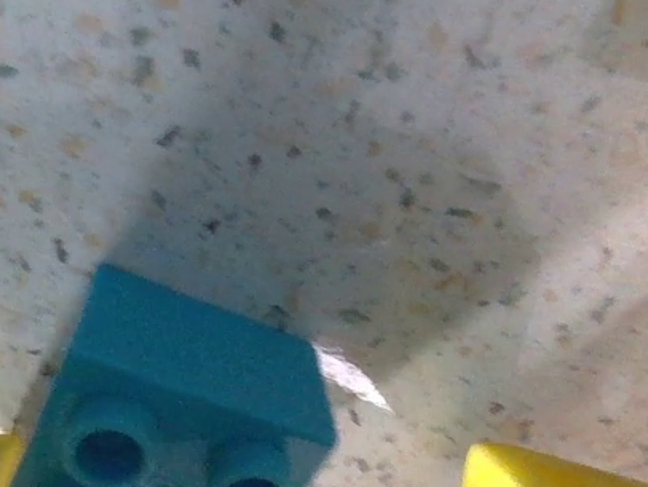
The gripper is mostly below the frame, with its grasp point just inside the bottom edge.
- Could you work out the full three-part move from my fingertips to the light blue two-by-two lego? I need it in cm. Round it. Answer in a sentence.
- The displacement from the fingertips to the light blue two-by-two lego in the end-effector frame is 1 centimeter left, 2 centimeters up and 2 centimeters back.
